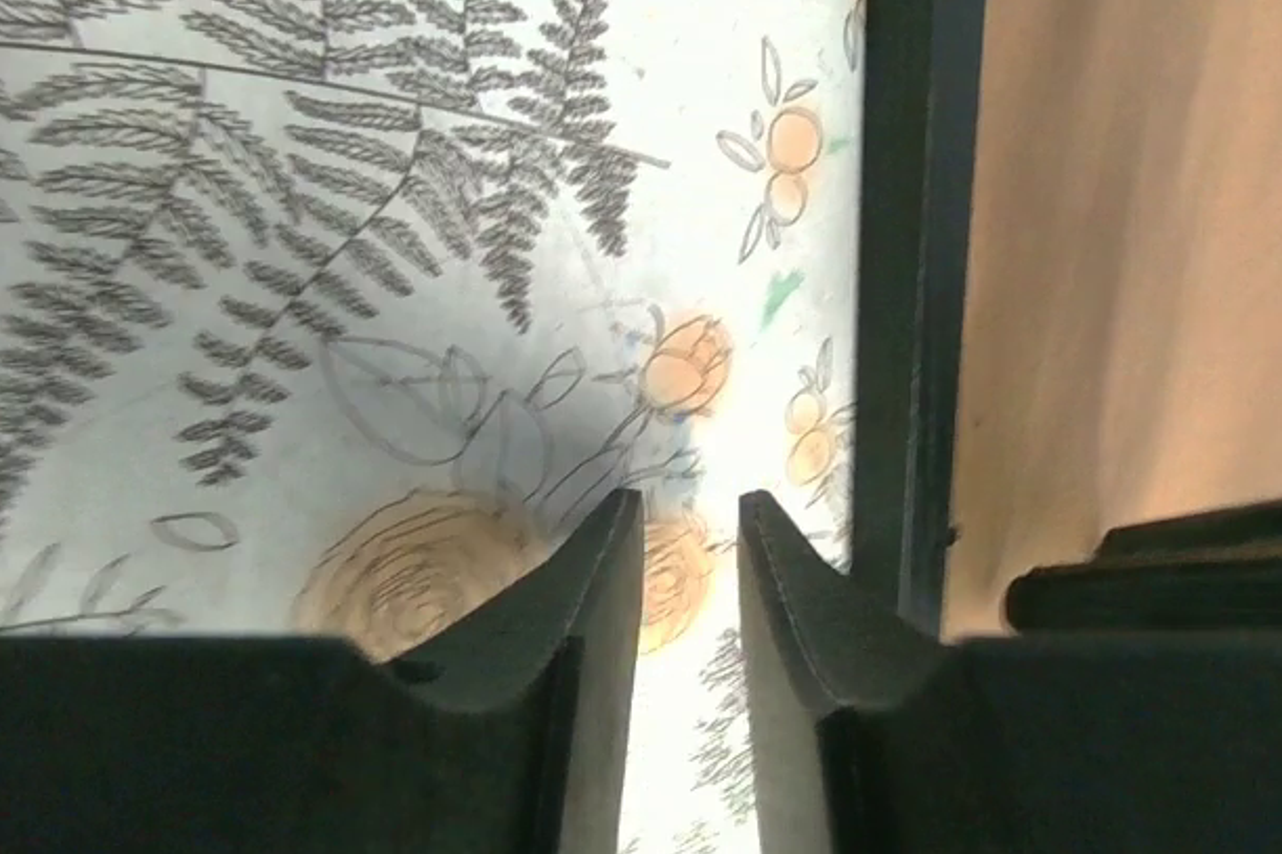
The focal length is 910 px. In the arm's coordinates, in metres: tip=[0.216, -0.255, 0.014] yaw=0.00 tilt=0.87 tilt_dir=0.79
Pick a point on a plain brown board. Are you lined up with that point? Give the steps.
Plain brown board: at (1251, 24)
Spot straight below the gripper: (657, 482)
Offset right in the picture ≈ 0.199 m
Offset up in the picture ≈ 0.085 m
Picture right, in the arm's axes = (cos(yaw), sin(yaw)) = (cos(0.00), sin(0.00)) = (1.000, 0.000)
Picture up, in the arm's axes = (-sin(yaw), cos(yaw)) = (0.000, 1.000)
Move = offset right * picture right + offset up * picture up = 0.199 * (1.000, 0.000) + 0.085 * (0.000, 1.000) = (0.199, 0.085) m
Target = tip + move = (0.216, -0.255) + (0.199, 0.085) = (0.415, -0.170) m
Length of the move = sqrt(0.199^2 + 0.085^2) = 0.216 m
Lined up (within 0.02 m)? 0.216 >= 0.02, so no
